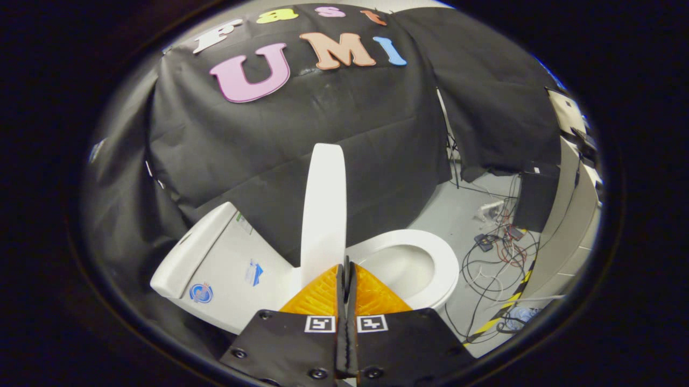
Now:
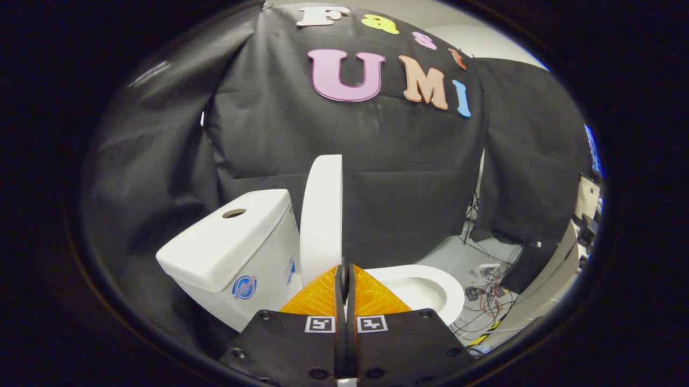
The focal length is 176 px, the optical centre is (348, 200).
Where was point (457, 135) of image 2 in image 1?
[398, 85]
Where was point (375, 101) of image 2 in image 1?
[290, 85]
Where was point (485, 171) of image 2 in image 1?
[449, 109]
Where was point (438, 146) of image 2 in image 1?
[379, 101]
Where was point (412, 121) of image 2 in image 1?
[339, 88]
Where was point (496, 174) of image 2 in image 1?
[461, 110]
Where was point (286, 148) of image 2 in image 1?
[226, 162]
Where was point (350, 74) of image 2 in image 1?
[255, 72]
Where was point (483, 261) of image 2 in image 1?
[483, 202]
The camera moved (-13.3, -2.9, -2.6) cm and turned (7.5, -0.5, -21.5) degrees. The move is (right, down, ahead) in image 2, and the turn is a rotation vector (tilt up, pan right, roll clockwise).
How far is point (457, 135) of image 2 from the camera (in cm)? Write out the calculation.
In image 1: (398, 85)
Lens distortion: too large to triangulate
Estimated depth ≈ 75.8 cm
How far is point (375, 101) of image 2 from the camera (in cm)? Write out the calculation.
In image 1: (290, 85)
Lens distortion: too large to triangulate
Estimated depth ≈ 57.4 cm
